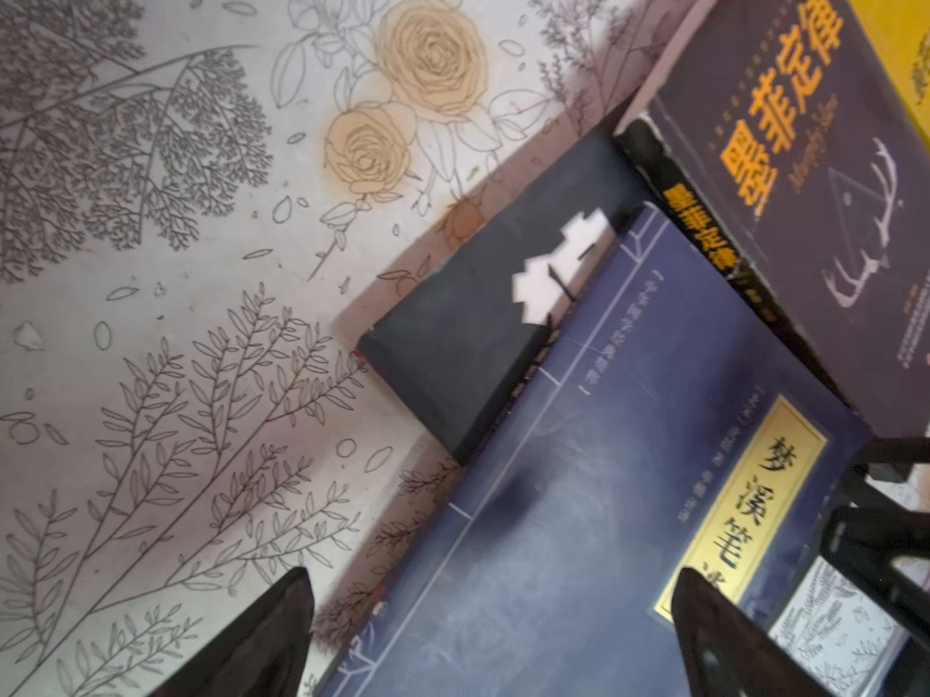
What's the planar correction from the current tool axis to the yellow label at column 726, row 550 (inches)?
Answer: 3.4 in right / 1.5 in down
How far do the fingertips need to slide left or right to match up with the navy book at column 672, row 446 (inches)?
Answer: 2.5 in right
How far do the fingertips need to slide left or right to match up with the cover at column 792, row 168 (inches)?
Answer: 4.6 in right
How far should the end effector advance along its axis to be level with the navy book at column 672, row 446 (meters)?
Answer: 0.050 m
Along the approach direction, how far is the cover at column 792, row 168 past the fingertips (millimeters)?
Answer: 108 mm
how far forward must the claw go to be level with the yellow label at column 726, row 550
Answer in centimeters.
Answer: 4.0 cm
